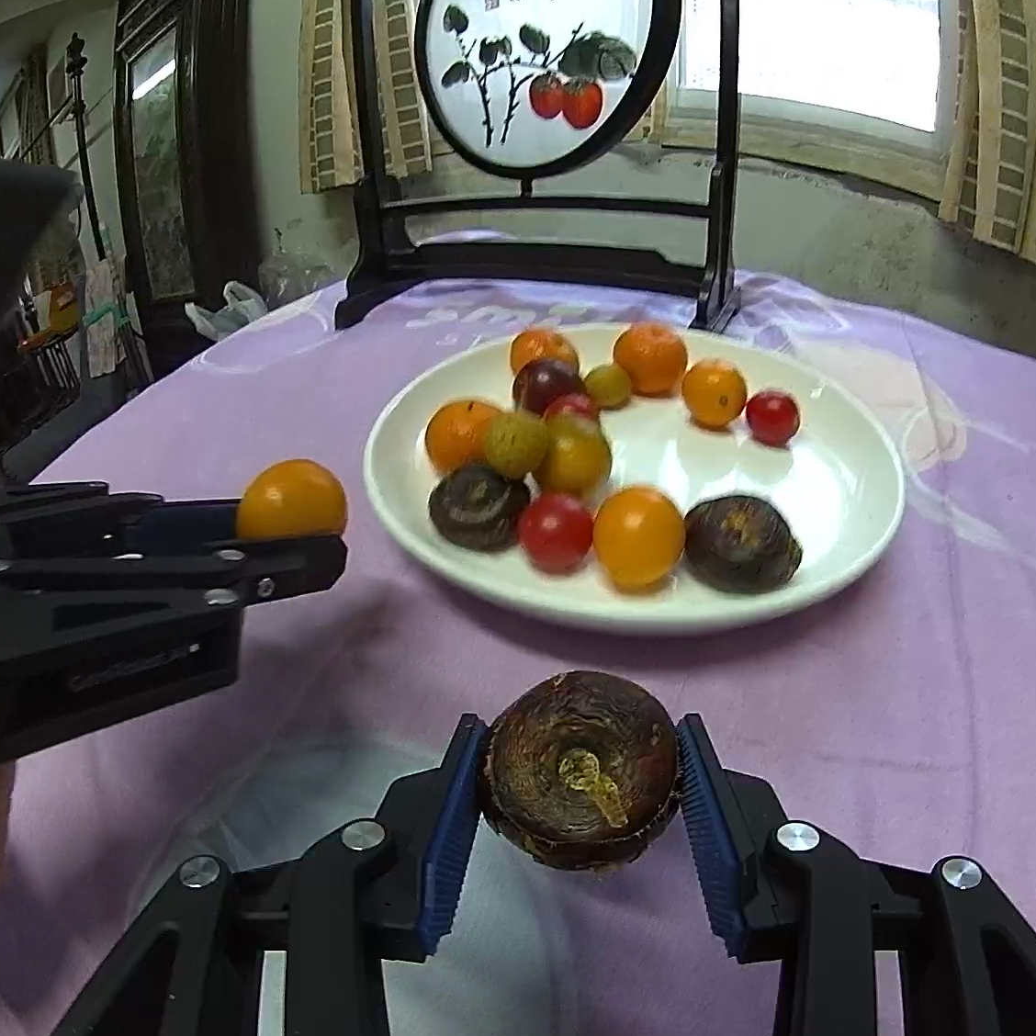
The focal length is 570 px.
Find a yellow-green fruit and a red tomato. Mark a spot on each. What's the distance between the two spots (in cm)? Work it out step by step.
Yellow-green fruit: at (515, 443), depth ~ 21.6 cm
Red tomato: at (557, 530), depth ~ 21.1 cm
Gap in the image plane ~ 3.9 cm
Depth gap = 21.6 - 21.1 = 0.5 cm
Straight-line distance = sqrt(gap in the image plane**2 + depth gap**2) = sqrt(3.9**2 + 0.5**2) = 3.9 cm
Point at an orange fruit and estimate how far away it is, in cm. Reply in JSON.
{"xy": [296, 497], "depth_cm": 15.9}
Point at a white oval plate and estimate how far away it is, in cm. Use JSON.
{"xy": [837, 485], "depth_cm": 26.0}
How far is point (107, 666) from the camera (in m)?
0.07
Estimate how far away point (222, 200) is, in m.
1.01
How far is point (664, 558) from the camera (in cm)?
20.2
